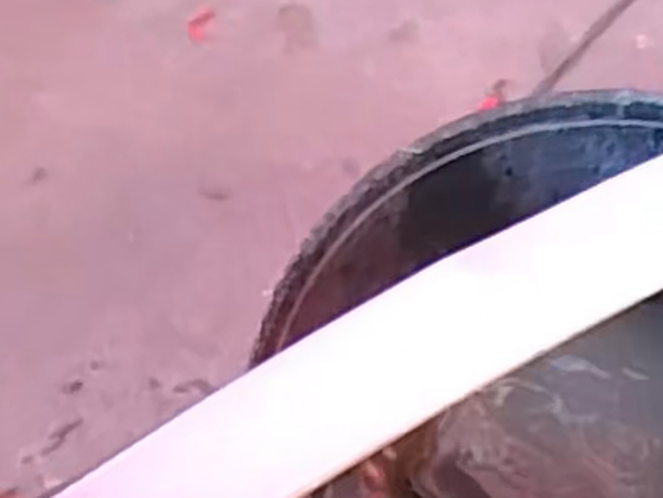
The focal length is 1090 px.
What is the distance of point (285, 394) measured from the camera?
37.3 centimetres

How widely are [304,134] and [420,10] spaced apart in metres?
0.15

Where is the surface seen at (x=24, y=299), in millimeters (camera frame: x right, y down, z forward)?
(-228, 38, 831)

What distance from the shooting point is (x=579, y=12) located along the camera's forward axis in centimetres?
89.6

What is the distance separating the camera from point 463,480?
54.8 cm

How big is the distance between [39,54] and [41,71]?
0.02 metres

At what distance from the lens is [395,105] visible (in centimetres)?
86.8

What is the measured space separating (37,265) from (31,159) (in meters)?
0.10

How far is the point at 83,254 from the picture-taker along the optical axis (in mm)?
838

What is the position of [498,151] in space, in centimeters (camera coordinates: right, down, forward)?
(7.7, -4.5, 49.8)

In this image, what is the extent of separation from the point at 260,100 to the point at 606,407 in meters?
0.42

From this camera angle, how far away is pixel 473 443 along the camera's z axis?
22.13 inches

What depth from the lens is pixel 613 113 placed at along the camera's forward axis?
479 millimetres

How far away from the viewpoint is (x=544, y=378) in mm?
583

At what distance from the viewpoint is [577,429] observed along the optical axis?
1.871 feet

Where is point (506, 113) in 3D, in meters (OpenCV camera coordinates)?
(0.077, -0.059, 0.477)

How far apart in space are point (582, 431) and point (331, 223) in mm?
202

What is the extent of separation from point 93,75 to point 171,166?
12.8 centimetres
